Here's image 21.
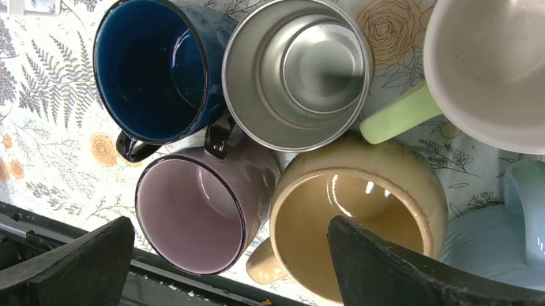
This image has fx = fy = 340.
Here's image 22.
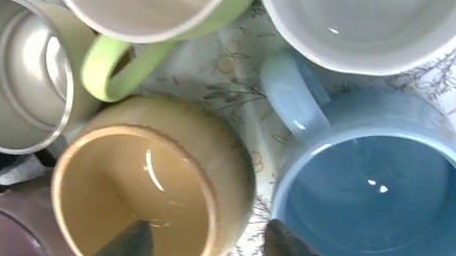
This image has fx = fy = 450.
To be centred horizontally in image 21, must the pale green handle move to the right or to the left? left
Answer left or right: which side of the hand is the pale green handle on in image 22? left
